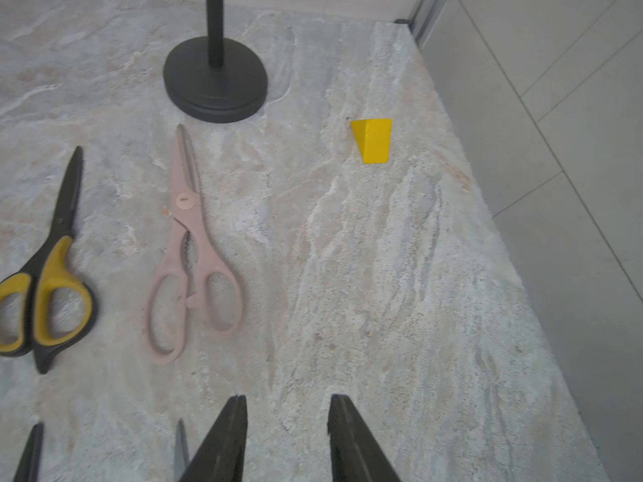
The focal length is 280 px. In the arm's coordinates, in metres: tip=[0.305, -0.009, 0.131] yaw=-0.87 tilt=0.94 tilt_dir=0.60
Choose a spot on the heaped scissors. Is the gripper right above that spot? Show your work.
Heaped scissors: at (41, 276)
Going straight down, the gripper lands at: (269, 399)
Gap right in the image: about -0.169 m
Gap up in the image: about 0.073 m
Image right, in the arm's axes = (cos(yaw), sin(yaw)) = (cos(-0.87), sin(-0.87)) = (0.645, -0.764)
Image up, in the arm's axes = (-sin(yaw), cos(yaw)) = (0.764, 0.645)
Move = gap right * image right + gap up * image up = -0.169 * (0.645, -0.764) + 0.073 * (0.764, 0.645) = (-0.053, 0.176) m
Goal = tip + move = (0.305, -0.009) + (-0.053, 0.176) = (0.252, 0.167) m
Length of the move = sqrt((-0.053)^2 + 0.176^2) = 0.184 m
Lined up (within 0.02 m)? 0.184 >= 0.02, so no
